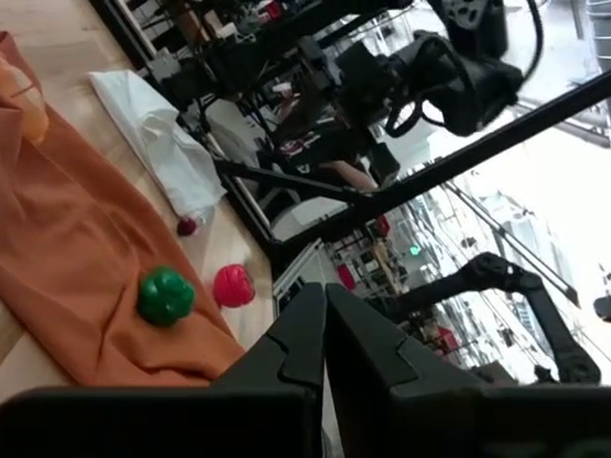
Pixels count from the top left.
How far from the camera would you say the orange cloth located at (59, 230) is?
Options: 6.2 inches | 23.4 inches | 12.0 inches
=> 12.0 inches
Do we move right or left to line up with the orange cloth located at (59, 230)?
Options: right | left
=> left
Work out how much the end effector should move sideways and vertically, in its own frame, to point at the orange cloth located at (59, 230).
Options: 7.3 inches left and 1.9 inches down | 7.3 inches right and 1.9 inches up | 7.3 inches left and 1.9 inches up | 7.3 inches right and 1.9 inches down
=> 7.3 inches left and 1.9 inches down
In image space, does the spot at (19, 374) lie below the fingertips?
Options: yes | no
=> yes
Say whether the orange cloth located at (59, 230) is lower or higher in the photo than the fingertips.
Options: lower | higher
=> higher
